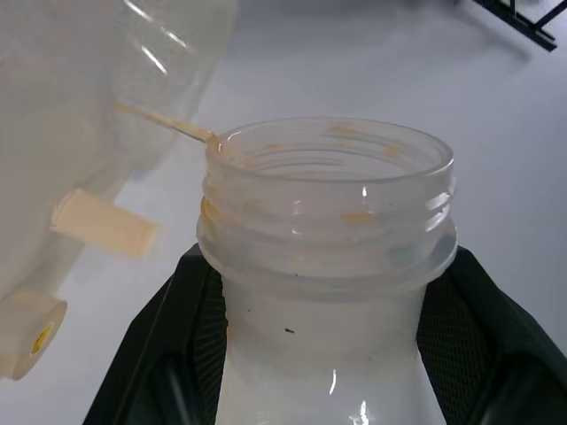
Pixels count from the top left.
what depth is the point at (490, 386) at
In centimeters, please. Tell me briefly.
Around 6.0 centimeters.
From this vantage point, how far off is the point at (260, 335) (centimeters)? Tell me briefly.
Roughly 7.6 centimeters.
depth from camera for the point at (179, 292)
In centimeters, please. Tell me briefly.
It's about 6.6 centimeters away.
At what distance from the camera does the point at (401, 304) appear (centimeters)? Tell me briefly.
Approximately 7.0 centimeters.
